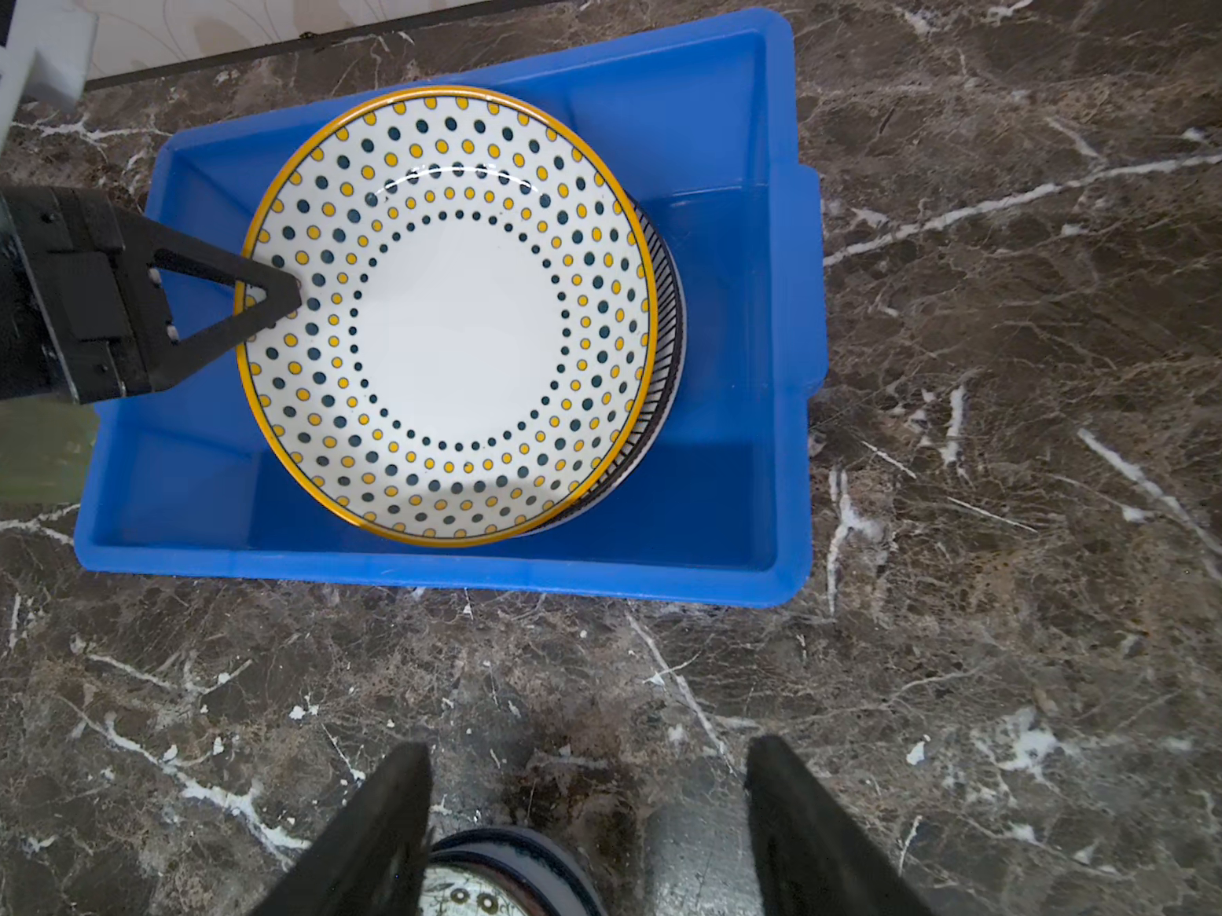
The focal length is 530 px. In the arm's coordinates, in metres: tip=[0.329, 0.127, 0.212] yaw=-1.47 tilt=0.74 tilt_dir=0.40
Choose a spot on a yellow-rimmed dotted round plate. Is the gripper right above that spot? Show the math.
Yellow-rimmed dotted round plate: at (445, 390)
Where the gripper would land: (684, 657)
Error right in the image ≈ -0.115 m
Error up in the image ≈ 0.130 m
Image right, in the arm's axes = (cos(yaw), sin(yaw)) = (cos(-1.47), sin(-1.47)) = (0.101, -0.995)
Image up, in the arm's axes = (-sin(yaw), cos(yaw)) = (0.995, 0.101)
Move = error right × image right + error up × image up = -0.115 × (0.101, -0.995) + 0.130 × (0.995, 0.101) = (0.118, 0.128) m
Goal = tip + move = (0.329, 0.127) + (0.118, 0.128) = (0.447, 0.255) m
Distance to move = √(0.118² + 0.128²) = 0.174 m
Lined up (within 0.02 m)? 0.174 ≥ 0.02, so no
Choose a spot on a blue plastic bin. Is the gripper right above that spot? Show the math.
Blue plastic bin: at (677, 100)
Where the gripper would land: (684, 657)
Error right in the image ≈ 0.014 m
Error up in the image ≈ 0.258 m
Image right, in the arm's axes = (cos(yaw), sin(yaw)) = (cos(-1.47), sin(-1.47)) = (0.101, -0.995)
Image up, in the arm's axes = (-sin(yaw), cos(yaw)) = (0.995, 0.101)
Move = error right × image right + error up × image up = 0.014 × (0.101, -0.995) + 0.258 × (0.995, 0.101) = (0.258, 0.012) m
Goal = tip + move = (0.329, 0.127) + (0.258, 0.012) = (0.587, 0.139) m
Distance to move = √(0.258² + 0.012²) = 0.258 m
Lined up (within 0.02 m)? 0.258 ≥ 0.02, so no
